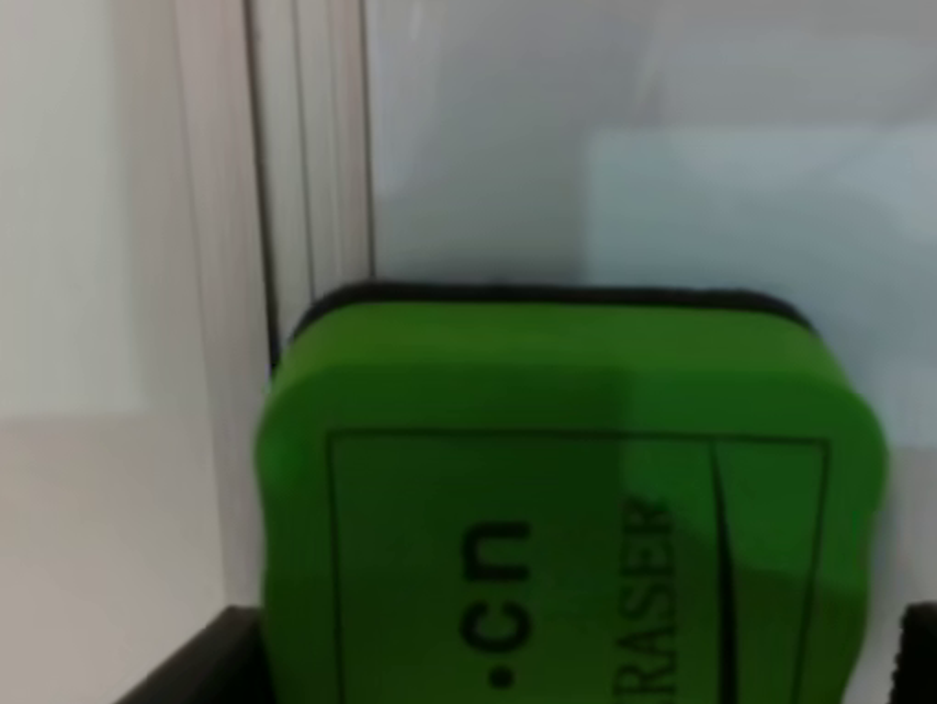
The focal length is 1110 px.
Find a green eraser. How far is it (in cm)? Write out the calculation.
Position in the image: (568, 521)
Edges: (269, 546), (866, 546)
Size in the image = 866 − 269 = 597 px
Real size ≈ 5.5 cm
Distance from the camera = focal length × real size ÷ size in the image = 1110 × 5.5 ÷ 597 = 10.2 cm
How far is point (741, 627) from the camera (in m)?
0.107
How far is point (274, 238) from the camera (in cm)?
12.5
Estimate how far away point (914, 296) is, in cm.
13.1
